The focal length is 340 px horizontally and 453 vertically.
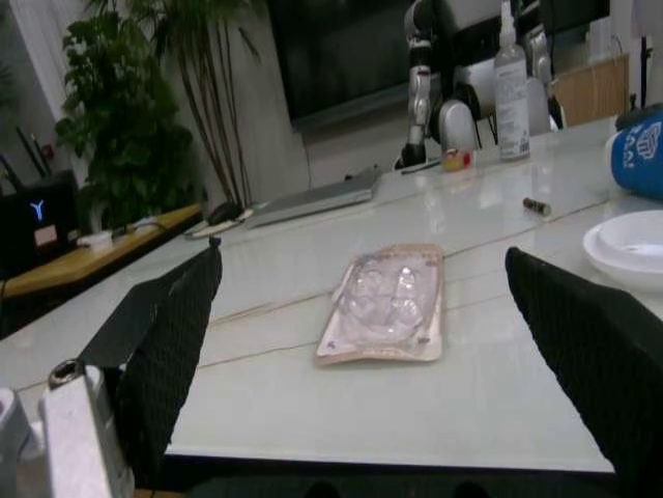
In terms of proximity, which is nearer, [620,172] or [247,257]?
[620,172]

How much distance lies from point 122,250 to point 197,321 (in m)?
1.50

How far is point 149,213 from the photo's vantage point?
8.294ft

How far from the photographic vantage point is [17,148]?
280.1 cm

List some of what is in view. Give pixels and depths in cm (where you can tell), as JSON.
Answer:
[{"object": "clear plastic tray", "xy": [388, 300]}, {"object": "blue paper cup", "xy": [641, 156], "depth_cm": 35.3}, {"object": "white disc", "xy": [627, 245], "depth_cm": 29.2}]

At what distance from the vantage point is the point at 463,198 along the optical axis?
0.56 metres

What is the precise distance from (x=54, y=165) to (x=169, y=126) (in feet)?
3.75

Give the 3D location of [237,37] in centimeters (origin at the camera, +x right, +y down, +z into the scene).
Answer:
(-72.0, -126.2, 263.3)

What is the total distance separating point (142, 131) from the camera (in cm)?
252.6

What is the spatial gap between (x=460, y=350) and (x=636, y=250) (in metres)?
0.17

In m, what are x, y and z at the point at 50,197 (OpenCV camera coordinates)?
(-1.339, -0.195, 1.594)

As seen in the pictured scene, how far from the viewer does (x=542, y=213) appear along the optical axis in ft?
1.37

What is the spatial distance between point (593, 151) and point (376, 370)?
56.4cm

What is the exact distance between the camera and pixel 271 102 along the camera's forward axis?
2.70 m

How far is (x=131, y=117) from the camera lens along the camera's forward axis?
2.58 metres

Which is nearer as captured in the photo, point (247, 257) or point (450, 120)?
point (247, 257)

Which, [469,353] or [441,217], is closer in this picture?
[469,353]

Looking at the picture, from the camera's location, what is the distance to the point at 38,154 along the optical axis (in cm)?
286.4
